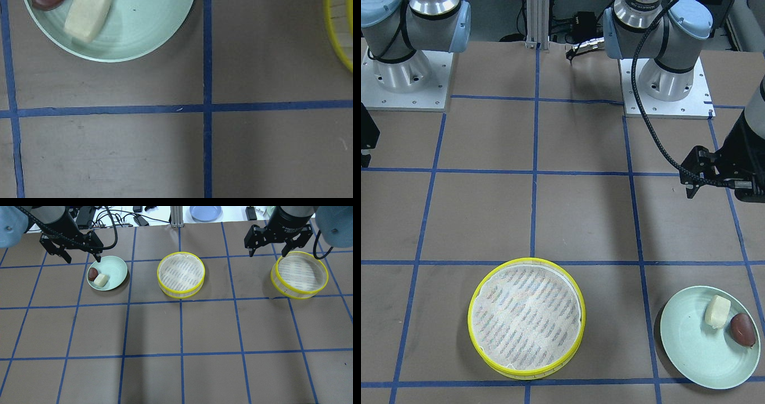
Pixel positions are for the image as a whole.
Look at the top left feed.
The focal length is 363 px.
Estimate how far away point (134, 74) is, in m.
0.444
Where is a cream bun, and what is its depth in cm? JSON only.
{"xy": [89, 10], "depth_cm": 39.6}
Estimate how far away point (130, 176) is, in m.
0.465
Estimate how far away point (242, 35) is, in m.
0.434
